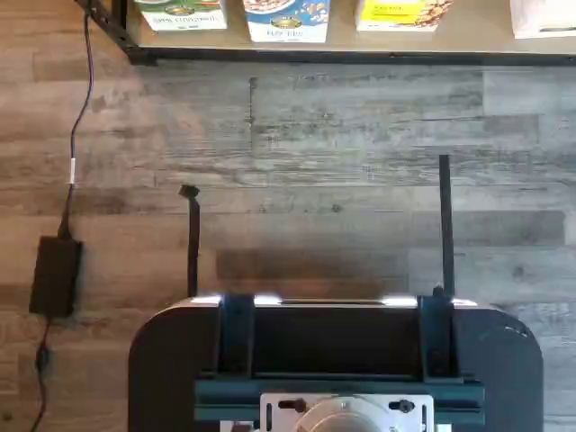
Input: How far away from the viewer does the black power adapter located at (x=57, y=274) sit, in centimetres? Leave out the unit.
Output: 98.1
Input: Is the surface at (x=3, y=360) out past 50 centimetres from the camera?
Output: Yes.
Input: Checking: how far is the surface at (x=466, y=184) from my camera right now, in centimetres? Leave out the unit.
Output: 98.3
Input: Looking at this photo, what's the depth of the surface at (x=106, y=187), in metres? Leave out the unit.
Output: 1.001
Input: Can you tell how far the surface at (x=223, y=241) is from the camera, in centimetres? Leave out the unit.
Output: 99.4
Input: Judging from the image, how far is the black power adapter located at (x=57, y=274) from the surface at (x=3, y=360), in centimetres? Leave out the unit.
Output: 19.0
